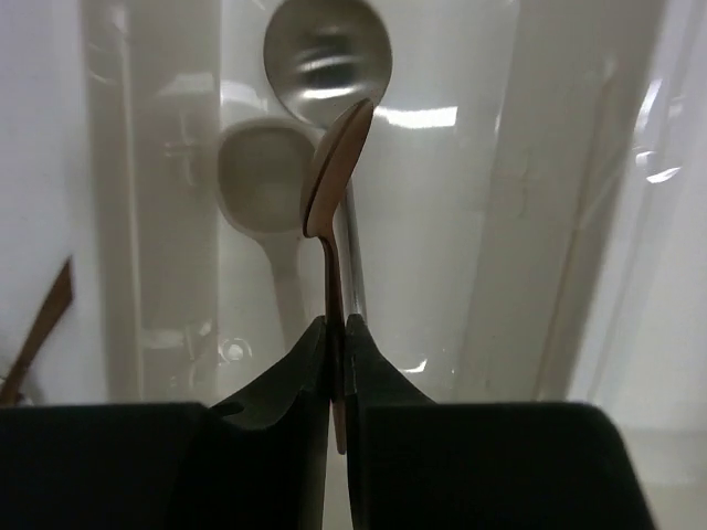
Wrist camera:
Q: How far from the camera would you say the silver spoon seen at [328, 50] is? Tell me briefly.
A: Somewhere near 162 mm.
